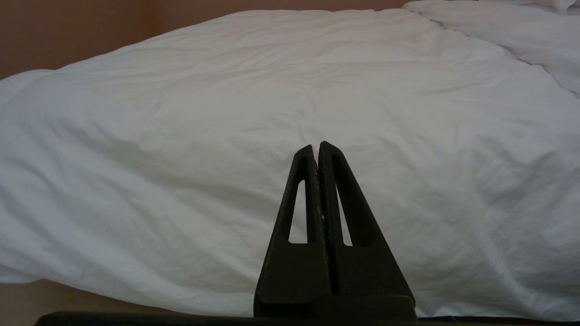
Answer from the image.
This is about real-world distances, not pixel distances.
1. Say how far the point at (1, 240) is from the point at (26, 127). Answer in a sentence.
I get 19.4 cm.
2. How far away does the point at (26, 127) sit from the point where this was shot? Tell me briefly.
Estimated at 51.9 cm.
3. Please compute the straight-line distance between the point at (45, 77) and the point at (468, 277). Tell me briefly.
roughly 90.1 cm
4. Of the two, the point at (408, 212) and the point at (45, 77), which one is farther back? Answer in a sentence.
The point at (45, 77) is further away.
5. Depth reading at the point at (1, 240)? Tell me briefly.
Looks like 46.3 cm.
